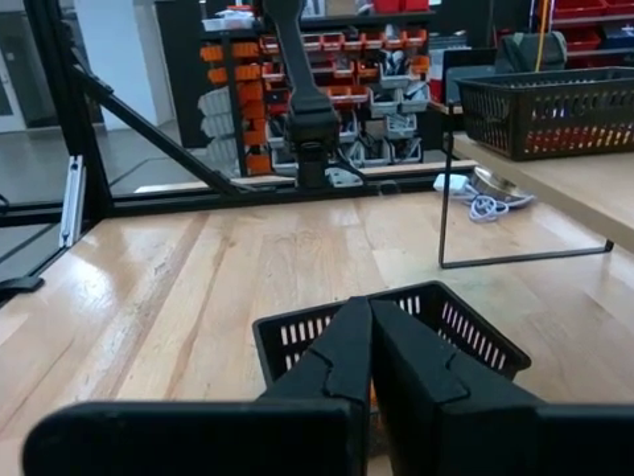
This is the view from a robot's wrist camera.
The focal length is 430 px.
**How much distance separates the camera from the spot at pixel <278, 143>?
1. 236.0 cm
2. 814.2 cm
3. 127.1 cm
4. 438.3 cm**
1

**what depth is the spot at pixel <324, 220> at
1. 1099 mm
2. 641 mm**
2

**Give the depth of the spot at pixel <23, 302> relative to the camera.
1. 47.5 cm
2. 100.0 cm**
1

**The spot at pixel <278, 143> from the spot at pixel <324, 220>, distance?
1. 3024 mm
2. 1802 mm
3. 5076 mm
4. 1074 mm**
2

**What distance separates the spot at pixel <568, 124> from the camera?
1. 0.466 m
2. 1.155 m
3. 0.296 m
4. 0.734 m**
3

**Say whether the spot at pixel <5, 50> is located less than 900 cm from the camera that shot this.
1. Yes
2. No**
1

